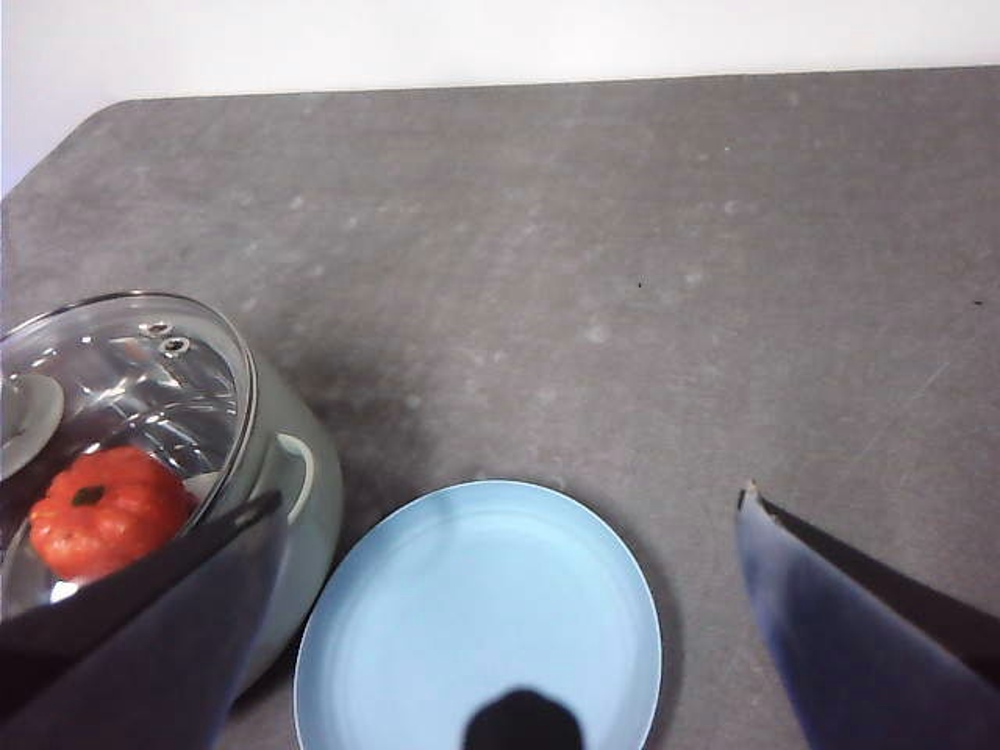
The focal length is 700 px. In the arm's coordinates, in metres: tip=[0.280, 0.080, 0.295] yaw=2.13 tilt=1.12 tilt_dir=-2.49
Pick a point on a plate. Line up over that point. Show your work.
Plate: pixel (471, 624)
Spot straight below the gripper: below the picture
Gap right in the picture ≈ -0.070 m
Gap up in the picture ≈ 0.096 m
Picture right, in the arm's axes = (cos(yaw), sin(yaw)) = (cos(2.13), sin(2.13)) = (-0.531, 0.848)
Picture up, in the arm's axes = (-sin(yaw), cos(yaw)) = (-0.848, -0.531)
Move = gap right × picture right + gap up × picture up = -0.070 × (-0.531, 0.848) + 0.096 × (-0.848, -0.531) = (-0.044, -0.110) m
Goal = tip + move = (0.280, 0.080) + (-0.044, -0.110) = (0.236, -0.030) m
Distance to move = √((-0.044)² + (-0.110)²) = 0.118 m
Lined up before moving (within 0.02 m)? 0.118 ≥ 0.02, so no
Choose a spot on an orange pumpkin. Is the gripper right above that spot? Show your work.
Orange pumpkin: pixel (107, 511)
Spot straight below the gripper: below the picture
Gap right in the picture ≈ -0.251 m
Gap up in the picture ≈ 0.130 m
Picture right, in the arm's axes = (cos(yaw), sin(yaw)) = (cos(2.13), sin(2.13)) = (-0.531, 0.848)
Picture up, in the arm's axes = (-sin(yaw), cos(yaw)) = (-0.848, -0.531)
Move = gap right × picture right + gap up × picture up = -0.251 × (-0.531, 0.848) + 0.130 × (-0.848, -0.531) = (0.023, -0.282) m
Goal = tip + move = (0.280, 0.080) + (0.023, -0.282) = (0.303, -0.202) m
Distance to move = √(0.023² + (-0.282)²) = 0.283 m
Lined up (within 0.02 m)? 0.283 ≥ 0.02, so no
